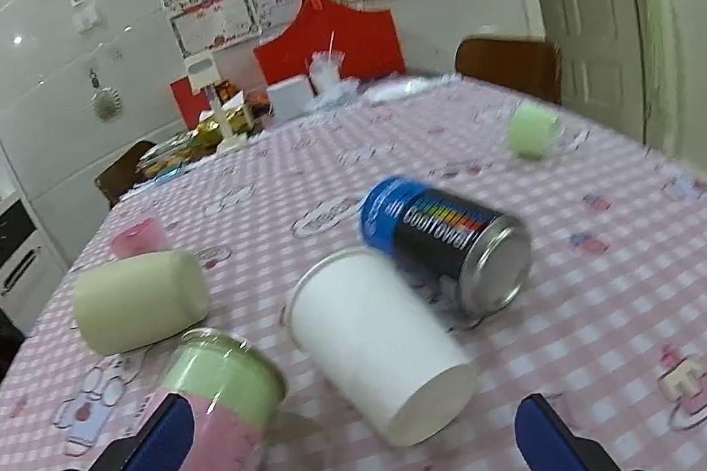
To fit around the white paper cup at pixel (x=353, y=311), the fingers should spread 58 millimeters.
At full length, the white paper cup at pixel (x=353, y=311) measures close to 105 millimeters.
